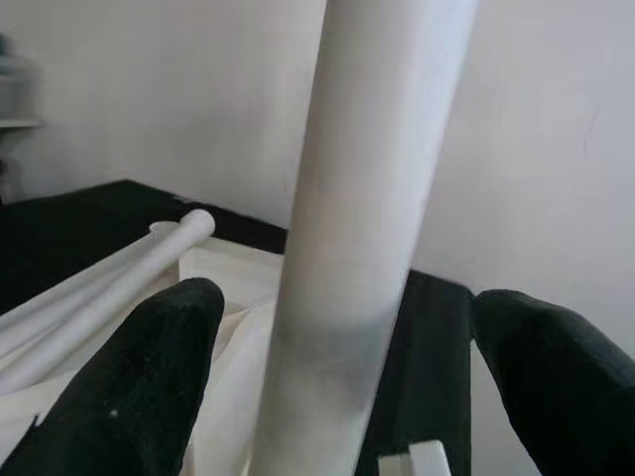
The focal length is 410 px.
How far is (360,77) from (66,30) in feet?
3.214

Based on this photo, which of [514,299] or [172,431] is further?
[514,299]

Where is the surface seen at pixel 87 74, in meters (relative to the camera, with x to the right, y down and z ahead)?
(-0.484, -0.341, 0.823)

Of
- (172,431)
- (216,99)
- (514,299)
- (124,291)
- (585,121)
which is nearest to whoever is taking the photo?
(172,431)

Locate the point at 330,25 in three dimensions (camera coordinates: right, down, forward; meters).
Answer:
(0.002, -0.043, 0.081)

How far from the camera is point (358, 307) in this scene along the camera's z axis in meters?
0.090

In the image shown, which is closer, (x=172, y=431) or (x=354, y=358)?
(x=172, y=431)

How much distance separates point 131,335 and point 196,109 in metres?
0.813

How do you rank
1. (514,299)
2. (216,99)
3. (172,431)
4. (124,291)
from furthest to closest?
1. (216,99)
2. (124,291)
3. (514,299)
4. (172,431)

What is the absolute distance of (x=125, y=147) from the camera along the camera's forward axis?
2.802 ft

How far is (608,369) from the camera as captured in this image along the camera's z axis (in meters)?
0.062

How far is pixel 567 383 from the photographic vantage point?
68 mm

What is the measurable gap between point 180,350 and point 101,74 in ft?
3.051

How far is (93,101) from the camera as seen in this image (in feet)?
2.746

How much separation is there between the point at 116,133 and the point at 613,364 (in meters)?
0.952

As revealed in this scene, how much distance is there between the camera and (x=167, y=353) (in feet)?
0.225

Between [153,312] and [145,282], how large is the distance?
0.452 meters

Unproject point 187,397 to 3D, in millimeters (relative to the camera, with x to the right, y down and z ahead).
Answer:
(-25, 30, 74)

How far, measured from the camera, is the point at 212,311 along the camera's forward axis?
0.091 metres

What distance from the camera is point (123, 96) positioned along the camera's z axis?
822mm

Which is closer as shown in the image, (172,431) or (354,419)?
(172,431)

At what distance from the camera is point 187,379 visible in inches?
2.92

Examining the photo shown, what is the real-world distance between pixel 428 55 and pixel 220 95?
78.3 centimetres
